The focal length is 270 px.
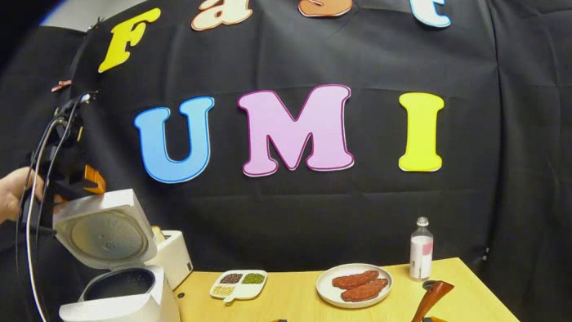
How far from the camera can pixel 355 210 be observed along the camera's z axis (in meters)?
0.823

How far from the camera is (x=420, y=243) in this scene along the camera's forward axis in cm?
55.8

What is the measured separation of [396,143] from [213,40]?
778 millimetres

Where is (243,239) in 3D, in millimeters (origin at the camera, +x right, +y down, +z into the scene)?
(-154, 296, 865)

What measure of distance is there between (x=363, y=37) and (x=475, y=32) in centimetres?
52.6

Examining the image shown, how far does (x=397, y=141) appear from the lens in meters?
0.812

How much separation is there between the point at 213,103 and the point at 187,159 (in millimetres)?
224

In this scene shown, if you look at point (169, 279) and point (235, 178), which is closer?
point (169, 279)

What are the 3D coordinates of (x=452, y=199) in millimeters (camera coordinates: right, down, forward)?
(580, 140, 785)

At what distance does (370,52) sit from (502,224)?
880 millimetres

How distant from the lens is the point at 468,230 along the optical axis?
0.773 meters

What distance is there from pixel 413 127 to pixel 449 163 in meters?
0.194

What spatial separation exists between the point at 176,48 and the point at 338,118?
676 millimetres

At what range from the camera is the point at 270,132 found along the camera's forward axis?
848 millimetres

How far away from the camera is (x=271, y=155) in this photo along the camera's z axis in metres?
0.854

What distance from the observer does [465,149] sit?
782mm

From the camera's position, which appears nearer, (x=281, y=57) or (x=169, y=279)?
(x=169, y=279)

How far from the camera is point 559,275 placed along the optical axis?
40.4 cm

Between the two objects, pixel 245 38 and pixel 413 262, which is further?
pixel 245 38

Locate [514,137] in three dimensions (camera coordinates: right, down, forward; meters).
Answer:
(0.819, -0.148, 0.706)

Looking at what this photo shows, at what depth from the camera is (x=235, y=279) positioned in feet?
2.293
